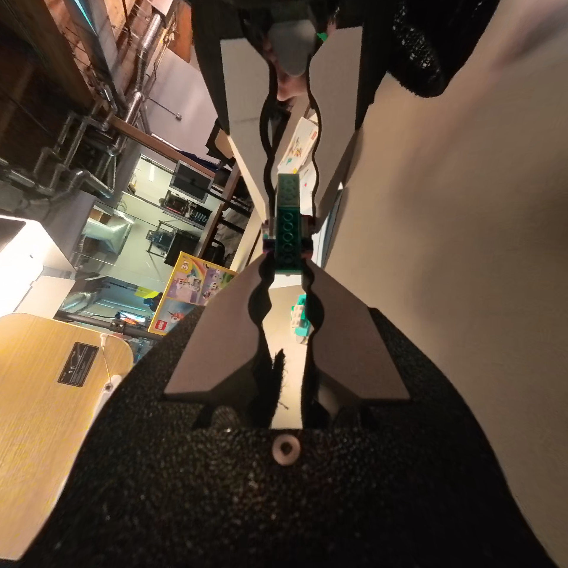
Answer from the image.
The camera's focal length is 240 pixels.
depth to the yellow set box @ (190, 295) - 55.0 cm
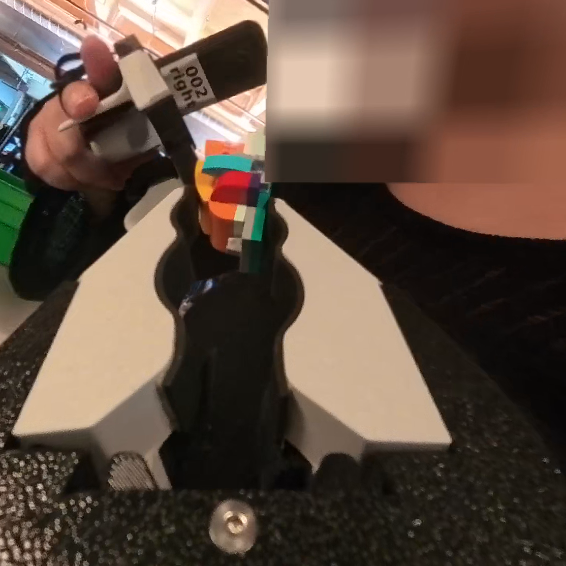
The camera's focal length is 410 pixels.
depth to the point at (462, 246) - 19.6 cm
